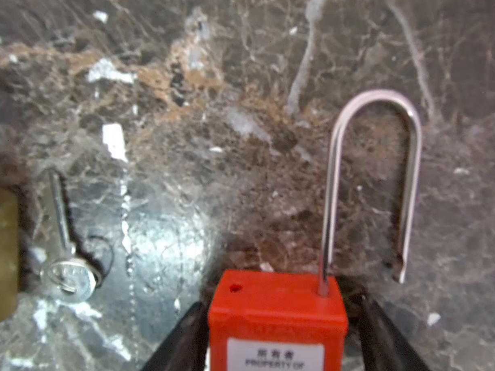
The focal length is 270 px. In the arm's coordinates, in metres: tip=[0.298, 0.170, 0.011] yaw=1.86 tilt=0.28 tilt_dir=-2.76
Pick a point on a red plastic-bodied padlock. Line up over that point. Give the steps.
Red plastic-bodied padlock: at (277, 317)
Spot straight below the gripper: (279, 318)
Gap right in the image ≈ 0.000 m
Gap up in the image ≈ 0.014 m
Image right, in the arm's axes = (cos(yaw), sin(yaw)) = (cos(1.86), sin(1.86)) = (-0.285, 0.958)
Image up, in the arm's axes = (-sin(yaw), cos(yaw)) = (-0.958, -0.285)
Move = gap right × image right + gap up × image up = 0.000 × (-0.285, 0.958) + 0.014 × (-0.958, -0.285) = (-0.013, -0.004) m
Target = tip + move = (0.298, 0.170) + (-0.013, -0.004) = (0.285, 0.166) m
Length of the move = √((-0.013)² + (-0.004)²) = 0.014 m
Lined up before the move (within 0.02 m)? 0.014 < 0.02, so yes
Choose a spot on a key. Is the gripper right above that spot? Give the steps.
Key: at (72, 278)
Spot straight below the gripper: (279, 318)
Gap right in the image ≈ -0.071 m
Gap up in the image ≈ 0.014 m
Image right, in the arm's axes = (cos(yaw), sin(yaw)) = (cos(1.86), sin(1.86)) = (-0.285, 0.958)
Image up, in the arm's axes = (-sin(yaw), cos(yaw)) = (-0.958, -0.285)
Move = gap right × image right + gap up × image up = -0.071 × (-0.285, 0.958) + 0.014 × (-0.958, -0.285) = (0.007, -0.072) m
Target = tip + move = (0.298, 0.170) + (0.007, -0.072) = (0.305, 0.098) m
Length of the move = √(0.007² + (-0.072)²) = 0.072 m
Lined up (within 0.02 m)? 0.072 ≥ 0.02, so no
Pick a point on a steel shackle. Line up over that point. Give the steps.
Steel shackle: at (375, 95)
Spot straight below the gripper: (279, 318)
Gap right in the image ≈ 0.028 m
Gap up in the image ≈ 0.071 m
Image right, in the arm's axes = (cos(yaw), sin(yaw)) = (cos(1.86), sin(1.86)) = (-0.285, 0.958)
Image up, in the arm's axes = (-sin(yaw), cos(yaw)) = (-0.958, -0.285)
Move = gap right × image right + gap up × image up = 0.028 × (-0.285, 0.958) + 0.071 × (-0.958, -0.285) = (-0.076, 0.007) m
Target = tip + move = (0.298, 0.170) + (-0.076, 0.007) = (0.222, 0.177) m
Length of the move = √((-0.076)² + 0.007²) = 0.076 m
Lined up before the move (within 0.02 m)? 0.076 ≥ 0.02, so no
